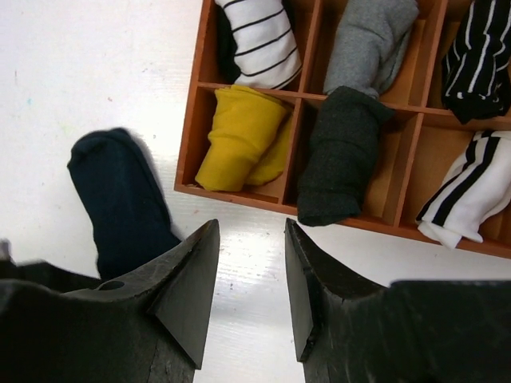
Q: Are the fingertips left or right of the dark navy sock seen at (114, 181) from this viewpoint?
[A] right
[B] left
A: A
Q: quick one: in the image, would the white sock seen at (267, 57) go down or up to get to the dark navy sock seen at (114, 181)?
[A] up
[B] down
A: B
Q: The white sock seen at (267, 57) stays where it is. Does the dark navy sock seen at (114, 181) need to be moved left or right to reach it?
[A] right
[B] left
A: A
